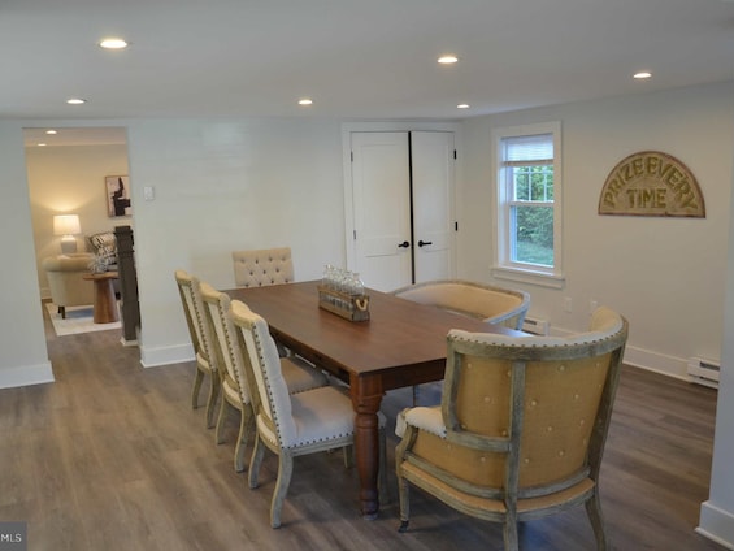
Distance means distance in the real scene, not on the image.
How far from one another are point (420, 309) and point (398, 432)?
1.35m

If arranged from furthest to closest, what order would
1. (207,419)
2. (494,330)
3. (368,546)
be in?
(207,419) → (494,330) → (368,546)

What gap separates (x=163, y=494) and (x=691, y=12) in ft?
10.4

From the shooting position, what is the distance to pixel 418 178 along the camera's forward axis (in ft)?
22.2

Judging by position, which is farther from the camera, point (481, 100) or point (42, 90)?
point (481, 100)

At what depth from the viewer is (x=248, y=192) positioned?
19.8ft

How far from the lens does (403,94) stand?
14.3 feet

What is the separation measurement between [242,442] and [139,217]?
274 cm

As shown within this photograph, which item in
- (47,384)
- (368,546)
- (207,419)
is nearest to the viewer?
(368,546)

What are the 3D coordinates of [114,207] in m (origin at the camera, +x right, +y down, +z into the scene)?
(-3.68, -1.00, 9.70)

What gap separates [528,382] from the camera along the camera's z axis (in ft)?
7.57

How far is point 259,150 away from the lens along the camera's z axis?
6032 mm

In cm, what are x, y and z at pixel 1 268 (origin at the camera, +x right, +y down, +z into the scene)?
(-286, -6, 519)

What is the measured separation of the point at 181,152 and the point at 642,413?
4.12m

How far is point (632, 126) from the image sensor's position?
201 inches

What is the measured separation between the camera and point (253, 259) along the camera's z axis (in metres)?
5.60

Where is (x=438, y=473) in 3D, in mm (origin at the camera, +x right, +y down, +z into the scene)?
(280, 777, 2631)

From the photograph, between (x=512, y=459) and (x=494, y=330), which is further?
(x=494, y=330)

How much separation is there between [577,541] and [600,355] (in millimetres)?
969

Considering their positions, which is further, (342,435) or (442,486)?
(342,435)

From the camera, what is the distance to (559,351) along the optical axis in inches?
89.1

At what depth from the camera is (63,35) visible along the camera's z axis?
7.60 feet

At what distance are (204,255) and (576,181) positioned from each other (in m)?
3.25
